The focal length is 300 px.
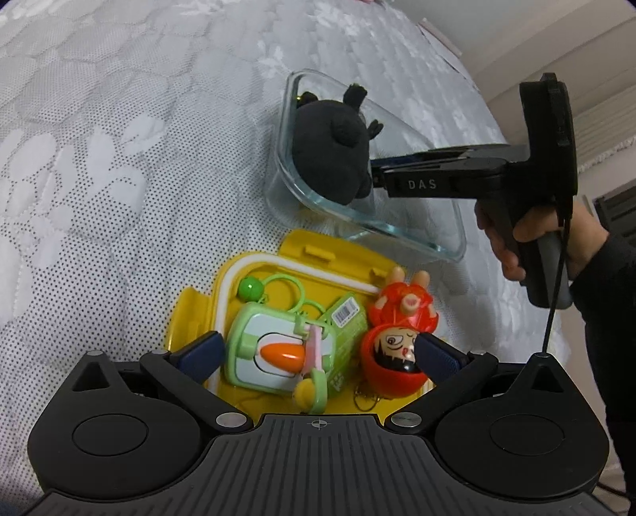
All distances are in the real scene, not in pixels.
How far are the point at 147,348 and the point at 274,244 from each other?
4.18 inches

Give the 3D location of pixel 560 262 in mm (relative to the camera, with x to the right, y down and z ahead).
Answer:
(174, -1, 162)

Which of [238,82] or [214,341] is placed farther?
[238,82]

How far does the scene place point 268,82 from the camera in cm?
24.9

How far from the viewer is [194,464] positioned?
0.045m

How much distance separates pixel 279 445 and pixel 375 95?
42.7cm

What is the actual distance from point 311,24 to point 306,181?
1.209ft

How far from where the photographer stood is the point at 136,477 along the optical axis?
1.43 inches

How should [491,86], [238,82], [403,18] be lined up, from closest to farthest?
[238,82] → [403,18] → [491,86]

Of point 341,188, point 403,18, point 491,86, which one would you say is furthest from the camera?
point 491,86

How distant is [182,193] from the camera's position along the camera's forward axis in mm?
168

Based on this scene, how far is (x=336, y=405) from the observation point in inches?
6.96

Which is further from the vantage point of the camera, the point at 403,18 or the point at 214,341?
the point at 403,18

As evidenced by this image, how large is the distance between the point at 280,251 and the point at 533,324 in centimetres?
53.4

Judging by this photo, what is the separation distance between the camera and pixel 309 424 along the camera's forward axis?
6.0 centimetres

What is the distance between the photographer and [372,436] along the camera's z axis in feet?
0.183

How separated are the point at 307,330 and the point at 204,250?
0.077 meters

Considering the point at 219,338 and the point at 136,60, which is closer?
the point at 219,338

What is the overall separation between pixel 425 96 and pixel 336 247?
18.83 inches

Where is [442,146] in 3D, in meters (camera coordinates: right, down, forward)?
(0.204, -0.193, 0.437)

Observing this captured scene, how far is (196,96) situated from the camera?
196 millimetres

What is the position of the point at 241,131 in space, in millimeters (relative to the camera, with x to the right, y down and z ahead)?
(-61, -103, 211)

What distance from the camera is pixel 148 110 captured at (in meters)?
0.167
